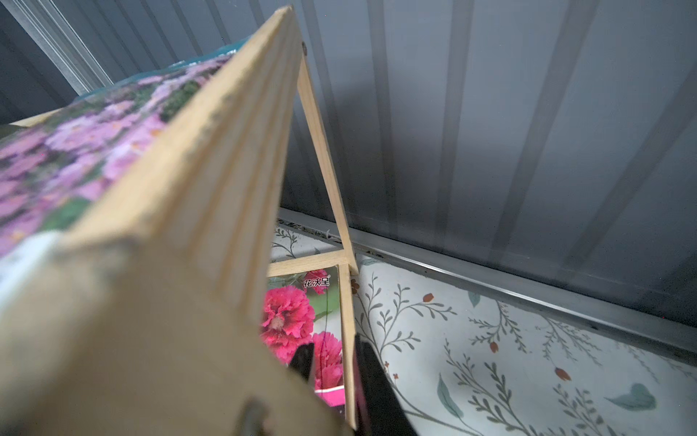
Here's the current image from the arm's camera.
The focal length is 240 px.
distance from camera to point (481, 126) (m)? Approx. 0.201 meters.
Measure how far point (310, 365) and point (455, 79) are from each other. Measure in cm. Approx. 20.7 centimeters.
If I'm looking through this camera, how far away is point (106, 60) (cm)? Approx. 43.8 centimeters.
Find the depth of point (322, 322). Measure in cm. Approx. 22.3 centimeters.
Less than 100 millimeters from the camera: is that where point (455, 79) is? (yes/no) No.
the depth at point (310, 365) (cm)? Approx. 7.6 centimeters.
